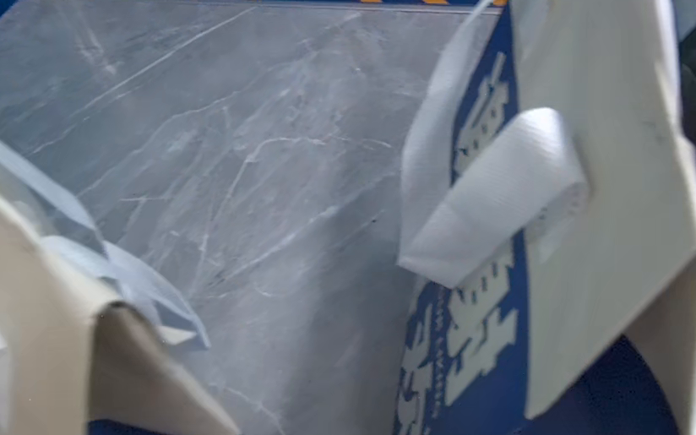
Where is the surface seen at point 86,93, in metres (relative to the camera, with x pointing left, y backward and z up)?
(0.270, -0.607, 0.122)

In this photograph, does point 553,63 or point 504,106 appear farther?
point 504,106

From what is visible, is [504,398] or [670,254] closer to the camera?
[670,254]

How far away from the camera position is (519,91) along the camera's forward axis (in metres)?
0.208

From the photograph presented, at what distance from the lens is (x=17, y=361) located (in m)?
0.141

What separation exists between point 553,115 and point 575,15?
0.041 m

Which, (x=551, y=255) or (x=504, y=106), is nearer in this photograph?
(x=551, y=255)

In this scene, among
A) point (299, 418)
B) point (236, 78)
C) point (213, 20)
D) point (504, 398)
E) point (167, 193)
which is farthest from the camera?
point (213, 20)

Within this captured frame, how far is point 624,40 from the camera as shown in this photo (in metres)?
0.139

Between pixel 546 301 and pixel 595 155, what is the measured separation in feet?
0.134

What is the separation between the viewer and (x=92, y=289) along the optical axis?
111 mm

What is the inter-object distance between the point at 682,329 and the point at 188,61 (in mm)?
580

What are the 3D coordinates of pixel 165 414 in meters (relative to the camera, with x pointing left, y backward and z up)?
(0.051, -0.165, -0.052)

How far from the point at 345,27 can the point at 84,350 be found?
54.3cm

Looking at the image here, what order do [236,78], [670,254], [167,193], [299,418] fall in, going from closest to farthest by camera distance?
[670,254], [299,418], [167,193], [236,78]

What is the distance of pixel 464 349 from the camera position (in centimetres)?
22.3

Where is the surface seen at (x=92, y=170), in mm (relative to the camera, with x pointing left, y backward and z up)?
(231, -534, 41)

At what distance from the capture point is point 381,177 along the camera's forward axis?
473 mm

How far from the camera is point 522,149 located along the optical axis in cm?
15.9

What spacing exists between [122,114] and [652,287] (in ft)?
1.837

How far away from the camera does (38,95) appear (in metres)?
0.617

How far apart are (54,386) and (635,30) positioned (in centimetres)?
15.4

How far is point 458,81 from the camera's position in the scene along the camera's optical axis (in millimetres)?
265
